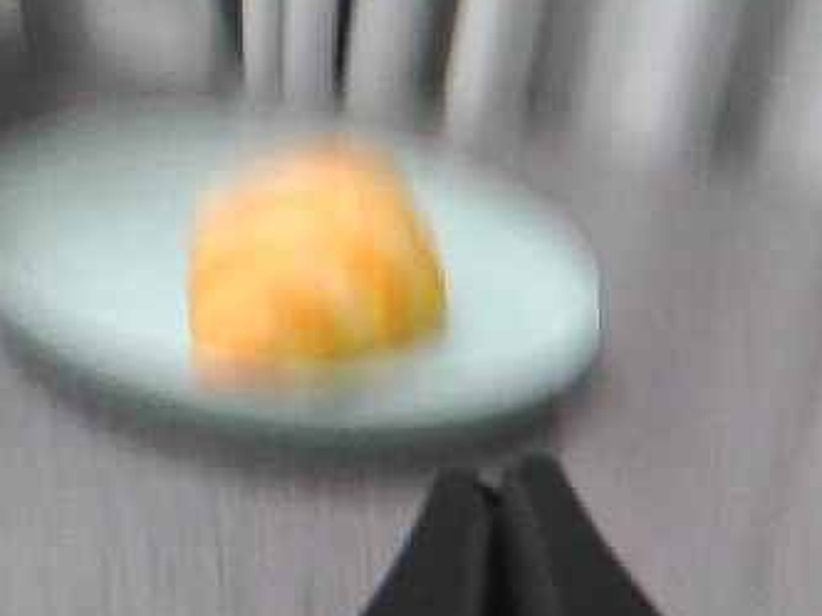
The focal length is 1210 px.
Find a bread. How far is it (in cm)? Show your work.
Pixel: (318, 260)
Opposite edges: (189, 292), (430, 225)
Size in the image = sqrt((430 - 189)^2 + (292 - 225)^2) = 250 px
Real size: about 8.2 cm
Distance from the camera = focal length * real size / size in the image = 1210 * 8.2 / 250 = 39.7 cm
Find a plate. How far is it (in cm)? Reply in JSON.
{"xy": [518, 312], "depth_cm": 43.9}
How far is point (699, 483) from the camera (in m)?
0.370
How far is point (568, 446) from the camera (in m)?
0.375
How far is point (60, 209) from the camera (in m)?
0.425
